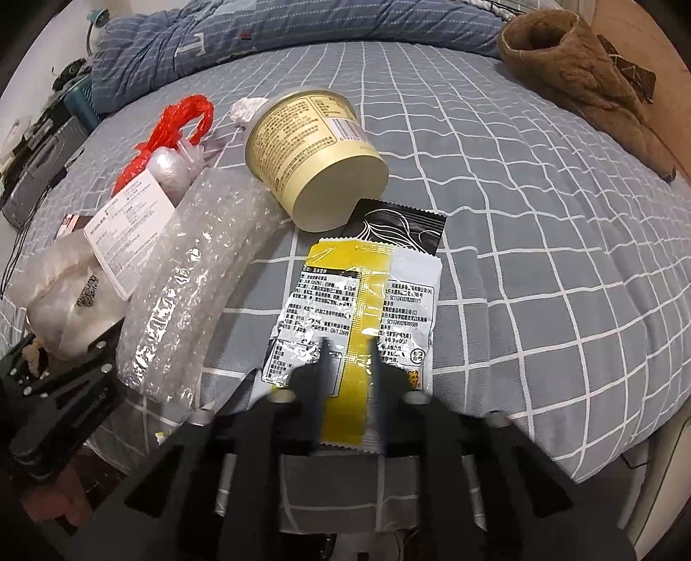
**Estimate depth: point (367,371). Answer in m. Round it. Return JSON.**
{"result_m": 0.11}

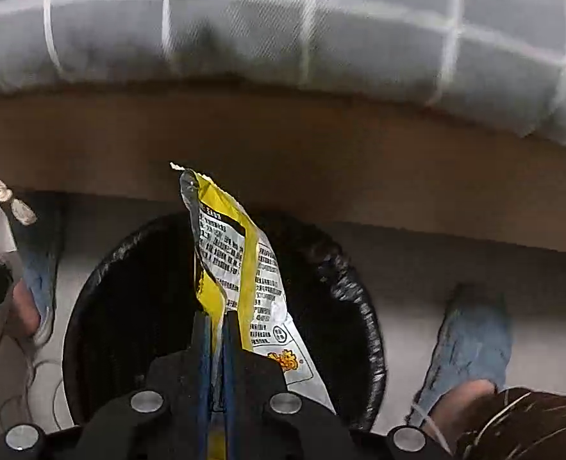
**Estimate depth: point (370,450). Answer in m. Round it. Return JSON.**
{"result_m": 0.07}

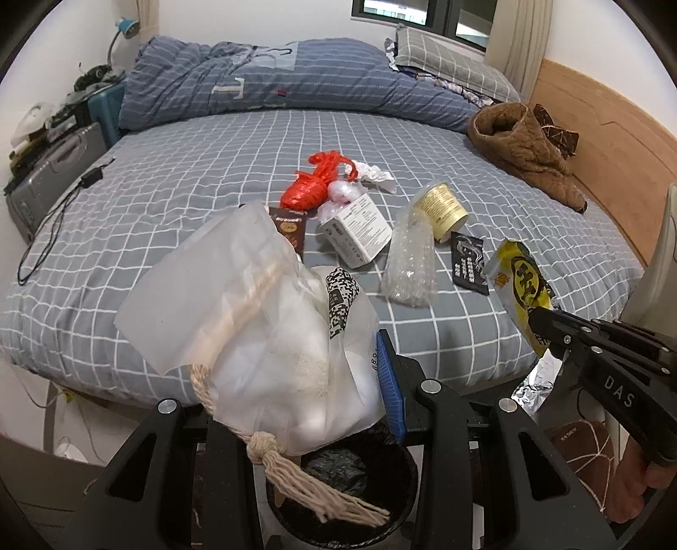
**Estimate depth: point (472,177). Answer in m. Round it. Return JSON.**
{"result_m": 0.58}

